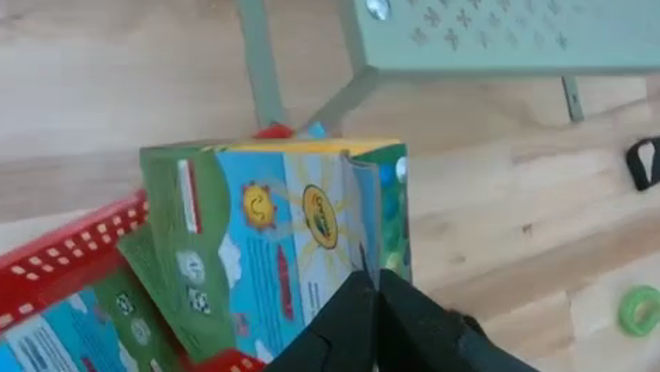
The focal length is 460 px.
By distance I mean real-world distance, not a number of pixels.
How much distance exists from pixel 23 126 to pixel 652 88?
1.839 ft

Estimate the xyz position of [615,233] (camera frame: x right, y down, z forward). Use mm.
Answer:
(266, 44, 417)

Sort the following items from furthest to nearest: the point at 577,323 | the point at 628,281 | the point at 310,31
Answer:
the point at 628,281 > the point at 577,323 > the point at 310,31

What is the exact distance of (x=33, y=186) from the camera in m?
0.229

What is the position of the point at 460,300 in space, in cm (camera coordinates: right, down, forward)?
(9.6, 8.4, 32.9)

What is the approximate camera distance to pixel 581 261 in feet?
1.284

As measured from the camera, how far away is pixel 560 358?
0.362m

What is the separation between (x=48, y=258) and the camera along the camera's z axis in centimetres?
18.5

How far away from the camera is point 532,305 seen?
1.176 ft

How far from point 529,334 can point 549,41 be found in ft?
0.793

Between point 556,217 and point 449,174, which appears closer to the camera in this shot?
point 449,174

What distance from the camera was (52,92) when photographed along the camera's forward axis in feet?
0.788

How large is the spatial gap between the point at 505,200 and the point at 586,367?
160 millimetres

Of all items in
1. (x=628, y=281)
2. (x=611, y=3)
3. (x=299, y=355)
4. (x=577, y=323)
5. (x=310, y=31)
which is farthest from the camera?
(x=628, y=281)

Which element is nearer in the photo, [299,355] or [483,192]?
[299,355]

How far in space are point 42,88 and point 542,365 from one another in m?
0.390

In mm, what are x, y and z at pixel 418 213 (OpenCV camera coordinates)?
(64, 20, 326)

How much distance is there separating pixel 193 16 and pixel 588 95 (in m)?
0.362

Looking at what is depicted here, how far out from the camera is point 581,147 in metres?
0.416

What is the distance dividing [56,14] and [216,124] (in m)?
0.099

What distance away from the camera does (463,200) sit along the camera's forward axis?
0.346 m

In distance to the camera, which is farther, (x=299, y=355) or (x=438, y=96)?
(x=438, y=96)

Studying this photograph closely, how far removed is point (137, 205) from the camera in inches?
8.16
